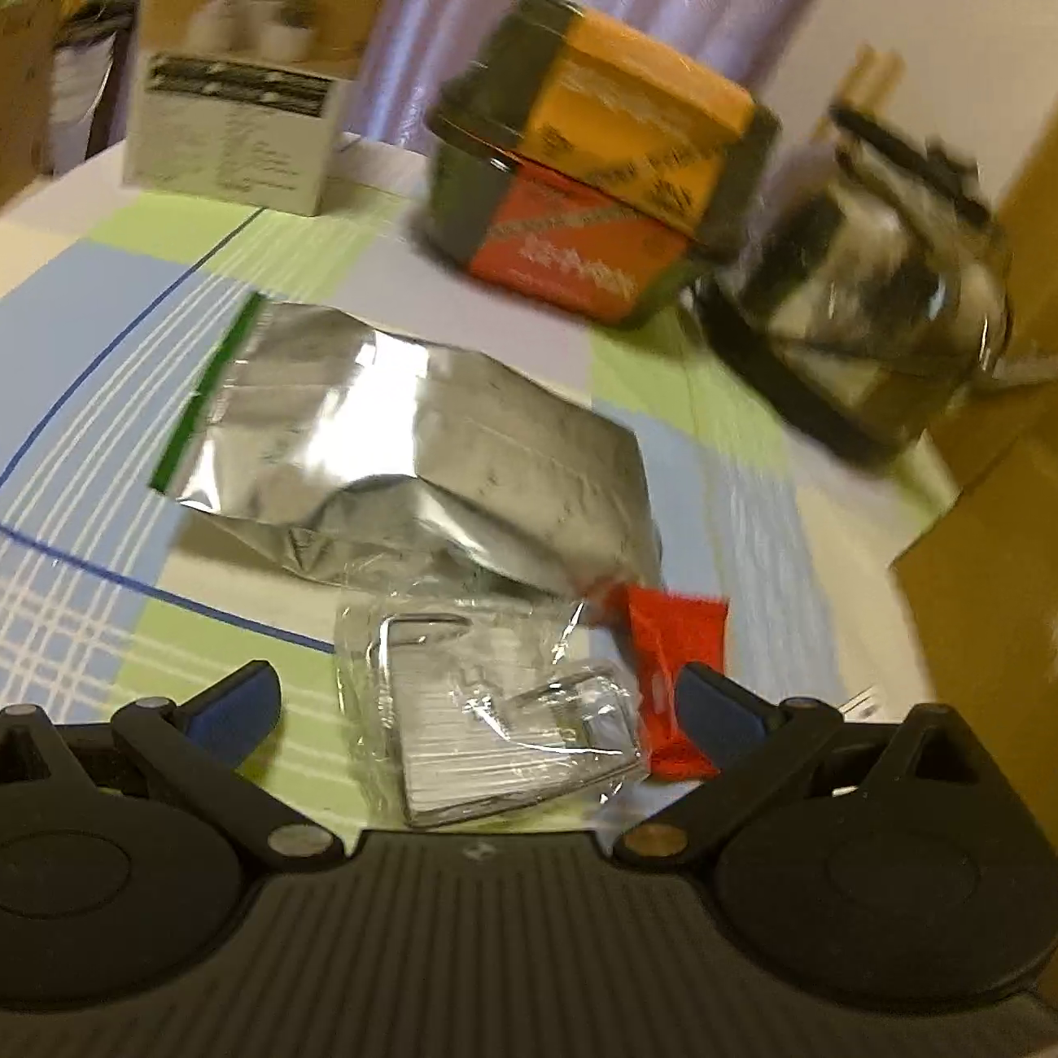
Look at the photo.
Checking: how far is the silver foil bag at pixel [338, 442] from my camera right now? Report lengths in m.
0.169 m
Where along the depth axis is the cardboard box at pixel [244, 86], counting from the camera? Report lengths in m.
0.250 m
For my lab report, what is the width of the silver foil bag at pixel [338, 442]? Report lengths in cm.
7.4 cm
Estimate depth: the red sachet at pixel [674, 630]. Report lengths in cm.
20.0 cm
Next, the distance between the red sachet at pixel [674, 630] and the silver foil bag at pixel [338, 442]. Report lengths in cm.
12.6 cm
